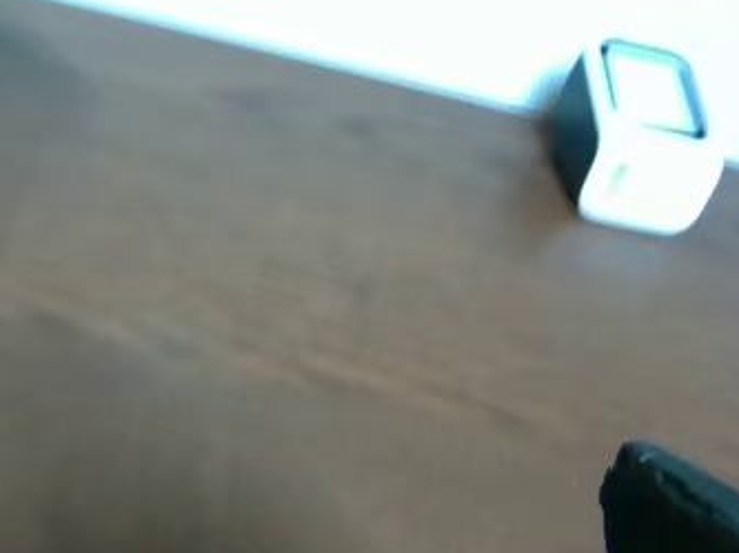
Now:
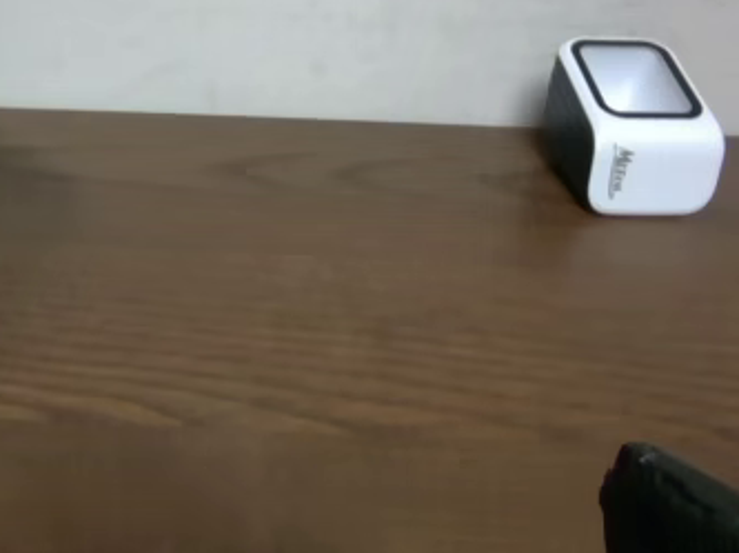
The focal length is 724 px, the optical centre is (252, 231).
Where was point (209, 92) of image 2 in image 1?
[232, 14]
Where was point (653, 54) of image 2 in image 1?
[675, 67]
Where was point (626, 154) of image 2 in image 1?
[627, 162]
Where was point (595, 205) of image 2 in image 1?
[585, 208]
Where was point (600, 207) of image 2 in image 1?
[589, 212]
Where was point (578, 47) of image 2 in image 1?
[606, 47]
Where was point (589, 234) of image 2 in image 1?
[571, 232]
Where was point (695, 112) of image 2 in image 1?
[701, 133]
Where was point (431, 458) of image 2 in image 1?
[387, 421]
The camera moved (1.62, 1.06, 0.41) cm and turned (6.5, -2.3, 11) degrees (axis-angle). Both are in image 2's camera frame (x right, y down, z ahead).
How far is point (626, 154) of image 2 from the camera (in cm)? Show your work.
In image 1: (627, 162)
Lens distortion: small
With the camera's turn undone = (627, 162) rotated by (-6.5, 2.3, -11) degrees = (648, 169)
Disparity in x = 648 - 626 = 22 px
Pixels from centre = 648 - 252 = 396 px
Depth = (focal length × move right - pixels from centre × move ahead) / disparity = (724 × 1.62 - 396 × 0.41) / 22 = (1172.88 - 162.36) / 22 = 1010.52 / 22 = 45.9 cm
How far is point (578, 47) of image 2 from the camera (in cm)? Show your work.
In image 1: (606, 47)
Lens distortion: small
With the camera's turn undone = (606, 47) rotated by (-6.5, 2.3, -11) degrees = (598, 63)
Disparity in x = 598 - 578 = 20 px
Pixels from centre = 598 - 252 = 346 px
Depth = (focal length × move right - pixels from centre × move ahead) / disparity = (724 × 1.62 - 346 × 0.41) / 20 = (1172.88 - 141.86) / 20 = 1031.02 / 20 = 51.6 cm
